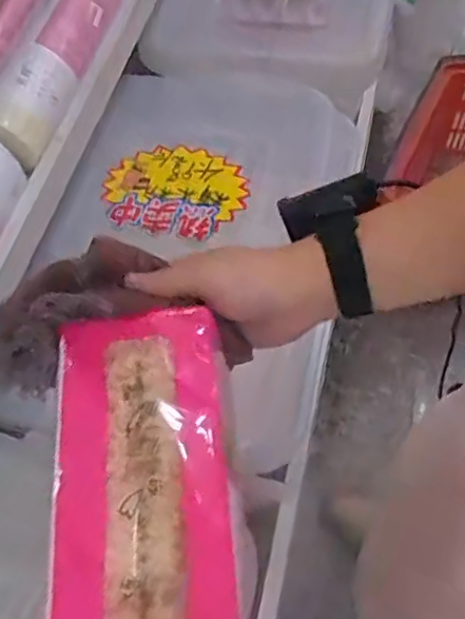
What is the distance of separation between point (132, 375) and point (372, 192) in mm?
201

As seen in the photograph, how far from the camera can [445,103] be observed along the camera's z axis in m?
1.484

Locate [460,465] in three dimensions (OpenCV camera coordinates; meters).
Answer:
(0.116, 0.078, 0.325)

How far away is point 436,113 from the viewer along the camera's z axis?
59.54 inches

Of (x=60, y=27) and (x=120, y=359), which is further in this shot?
(x=60, y=27)

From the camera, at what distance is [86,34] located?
57.8cm

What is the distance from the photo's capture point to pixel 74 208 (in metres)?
0.694

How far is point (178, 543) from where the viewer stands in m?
0.349

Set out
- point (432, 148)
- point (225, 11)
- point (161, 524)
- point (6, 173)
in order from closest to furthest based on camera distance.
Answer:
point (161, 524) < point (6, 173) < point (225, 11) < point (432, 148)

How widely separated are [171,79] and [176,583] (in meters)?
0.608

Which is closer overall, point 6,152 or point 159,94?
point 6,152

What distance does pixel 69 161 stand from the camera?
58.5 cm

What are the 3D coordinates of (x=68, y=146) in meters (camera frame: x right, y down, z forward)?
(-0.155, -0.154, 0.578)

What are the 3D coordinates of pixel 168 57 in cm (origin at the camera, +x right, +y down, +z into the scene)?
(-8.1, -31.8, 75.6)

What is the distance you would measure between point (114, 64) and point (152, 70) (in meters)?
0.159

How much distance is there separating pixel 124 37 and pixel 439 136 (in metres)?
1.149

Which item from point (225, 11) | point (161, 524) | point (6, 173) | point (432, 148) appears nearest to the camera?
point (161, 524)

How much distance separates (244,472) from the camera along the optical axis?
1.177 ft

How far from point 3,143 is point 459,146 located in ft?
4.402

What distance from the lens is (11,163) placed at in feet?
1.689

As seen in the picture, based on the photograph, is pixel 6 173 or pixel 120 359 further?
pixel 6 173

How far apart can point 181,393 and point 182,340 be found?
0.031m

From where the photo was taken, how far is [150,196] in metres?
0.658
